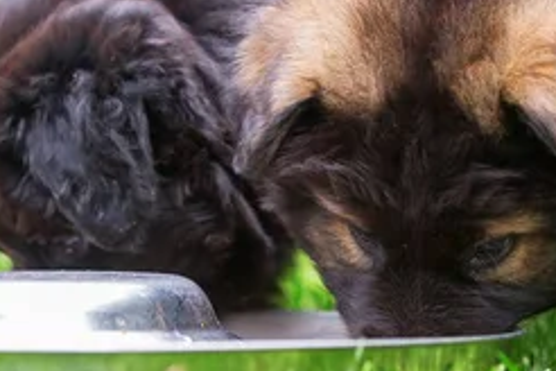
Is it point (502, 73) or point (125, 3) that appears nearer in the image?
point (502, 73)

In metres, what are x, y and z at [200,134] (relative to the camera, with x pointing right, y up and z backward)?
(-0.12, 0.08, -2.98)

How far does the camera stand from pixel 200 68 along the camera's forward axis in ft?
9.85

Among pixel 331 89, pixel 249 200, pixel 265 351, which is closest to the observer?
pixel 265 351

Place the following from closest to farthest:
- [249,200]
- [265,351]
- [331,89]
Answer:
[265,351] < [331,89] < [249,200]

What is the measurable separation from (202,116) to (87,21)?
0.24 metres

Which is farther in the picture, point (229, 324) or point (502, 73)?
point (229, 324)

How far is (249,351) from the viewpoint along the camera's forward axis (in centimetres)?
217

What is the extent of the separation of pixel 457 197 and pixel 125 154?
61 centimetres

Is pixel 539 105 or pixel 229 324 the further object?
pixel 229 324

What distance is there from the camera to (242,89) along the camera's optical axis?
2.74 metres

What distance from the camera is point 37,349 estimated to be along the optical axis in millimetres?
2114

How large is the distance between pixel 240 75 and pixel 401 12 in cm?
29

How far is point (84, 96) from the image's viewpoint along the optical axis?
2932 millimetres

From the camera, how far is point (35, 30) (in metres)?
3.06

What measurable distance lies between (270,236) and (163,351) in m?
0.98

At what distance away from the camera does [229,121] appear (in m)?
2.95

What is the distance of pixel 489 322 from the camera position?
2598mm

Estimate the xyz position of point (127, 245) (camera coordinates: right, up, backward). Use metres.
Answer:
(-0.23, -0.09, -2.97)

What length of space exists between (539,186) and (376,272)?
0.25 metres

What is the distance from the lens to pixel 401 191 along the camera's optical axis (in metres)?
2.55

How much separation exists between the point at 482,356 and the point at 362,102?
0.40 metres

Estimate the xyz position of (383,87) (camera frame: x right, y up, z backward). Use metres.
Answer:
(0.14, 0.13, -2.56)
